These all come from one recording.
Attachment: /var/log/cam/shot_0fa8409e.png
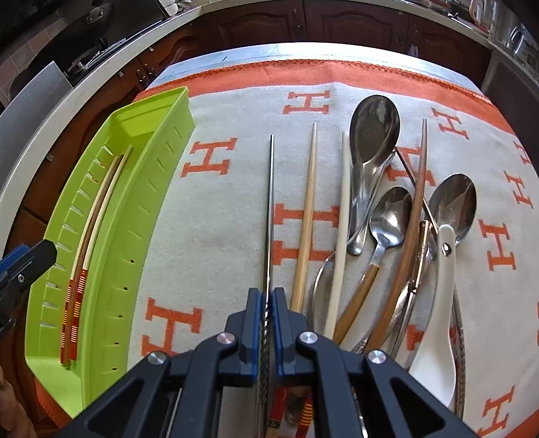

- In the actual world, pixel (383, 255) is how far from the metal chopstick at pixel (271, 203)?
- 0.085 metres.
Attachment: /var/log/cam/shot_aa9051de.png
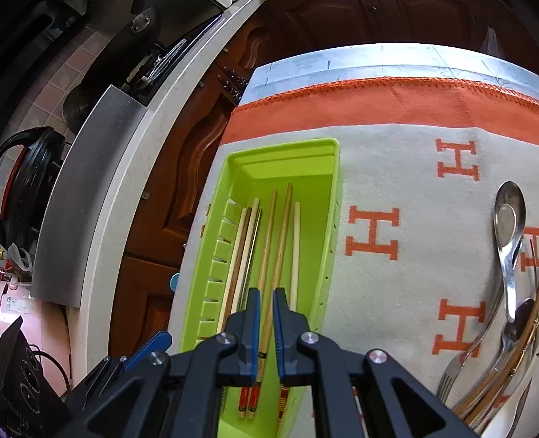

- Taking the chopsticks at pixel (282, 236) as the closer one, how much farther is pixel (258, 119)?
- 0.087 metres.
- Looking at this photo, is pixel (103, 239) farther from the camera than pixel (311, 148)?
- Yes.
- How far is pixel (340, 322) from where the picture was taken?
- 0.161 metres.
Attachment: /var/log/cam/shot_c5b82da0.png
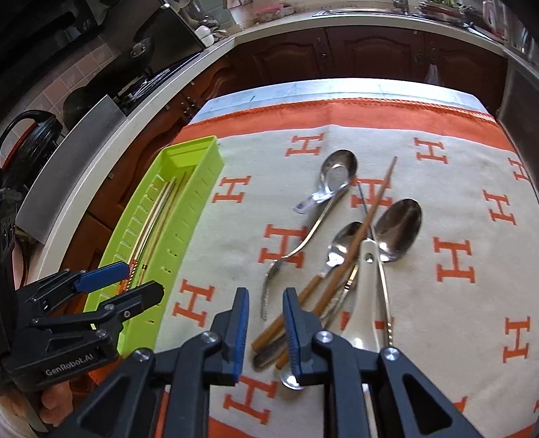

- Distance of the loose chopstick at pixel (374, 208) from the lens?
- 0.193 metres.
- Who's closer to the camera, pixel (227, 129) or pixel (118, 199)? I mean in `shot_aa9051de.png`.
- Pixel (118, 199).
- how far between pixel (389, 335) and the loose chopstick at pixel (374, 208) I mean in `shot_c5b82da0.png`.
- 0.114 metres.
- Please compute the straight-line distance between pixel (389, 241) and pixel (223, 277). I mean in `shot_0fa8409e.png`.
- 0.110 metres.
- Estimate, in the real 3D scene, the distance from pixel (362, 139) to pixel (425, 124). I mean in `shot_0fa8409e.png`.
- 0.095 metres.
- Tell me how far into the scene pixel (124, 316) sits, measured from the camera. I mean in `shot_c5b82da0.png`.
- 0.116 metres.
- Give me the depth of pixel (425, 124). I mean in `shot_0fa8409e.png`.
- 0.173 metres.
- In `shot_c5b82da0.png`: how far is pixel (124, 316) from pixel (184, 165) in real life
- 0.292 metres.
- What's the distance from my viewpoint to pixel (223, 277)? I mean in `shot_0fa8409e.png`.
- 0.138 metres.
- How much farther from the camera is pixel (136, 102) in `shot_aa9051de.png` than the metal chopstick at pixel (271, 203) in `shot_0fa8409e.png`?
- 0.137 metres.
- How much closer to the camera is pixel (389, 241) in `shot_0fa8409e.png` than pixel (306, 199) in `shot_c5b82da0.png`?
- 0.115 metres.
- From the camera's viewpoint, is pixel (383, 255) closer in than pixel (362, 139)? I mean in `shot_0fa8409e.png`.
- Yes.
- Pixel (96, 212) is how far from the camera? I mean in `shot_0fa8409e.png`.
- 0.181 metres.
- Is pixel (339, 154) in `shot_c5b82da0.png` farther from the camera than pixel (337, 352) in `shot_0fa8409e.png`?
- Yes.
